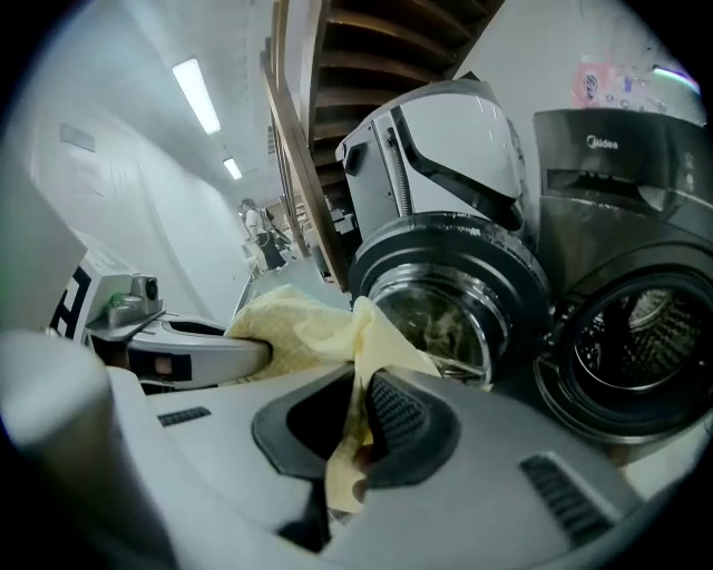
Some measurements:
Give me the depth of the point at (237, 145). Use centimeters. A rough figure will do. Answer: About 203 centimeters.
Based on this photo, what's the distance between the point at (402, 265) and the point at (254, 251) in centimeters? A rough figure will do. Answer: About 387 centimeters.
The point at (248, 252) — depth in centimeters? A rough figure will do. Answer: About 323 centimeters.
How far away does the point at (254, 251) sit from the point where this was shot in centimeters? A rough figure will do. Answer: About 323 centimeters.
I'd like the distance from the camera to the point at (450, 300). Use centimeters. A rough figure will do. Answer: About 23 centimeters.
Depth of the point at (466, 200) from the viewer in centimeters? A rough figure will do. Answer: About 40 centimeters.
What distance is the point at (384, 256) from the camera at in centimeters? A rough figure will do. Answer: About 32 centimeters.
